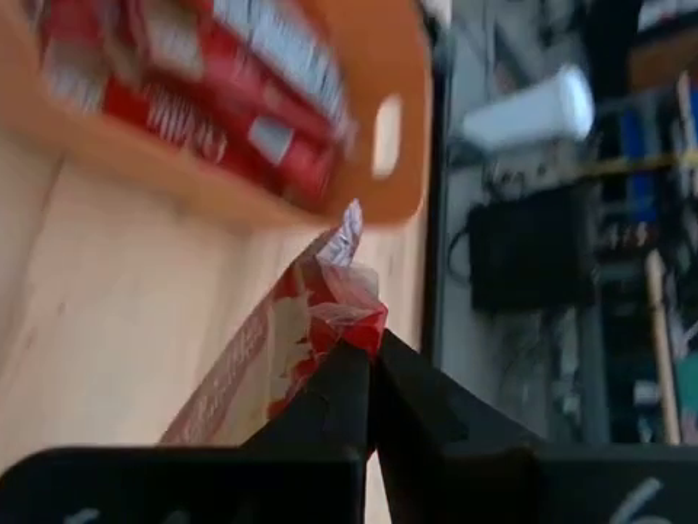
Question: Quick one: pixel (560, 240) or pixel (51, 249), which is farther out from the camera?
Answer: Pixel (560, 240) is farther.

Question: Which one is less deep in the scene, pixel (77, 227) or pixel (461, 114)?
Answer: Pretty sure it's pixel (77, 227).

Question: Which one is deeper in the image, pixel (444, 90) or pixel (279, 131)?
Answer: Probably pixel (444, 90).

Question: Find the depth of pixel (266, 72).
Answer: Estimated at 10.0 inches.

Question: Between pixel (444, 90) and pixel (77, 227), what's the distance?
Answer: Somewhere around 19.8 inches.

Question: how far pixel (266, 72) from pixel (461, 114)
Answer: Estimated: 105.5 inches.

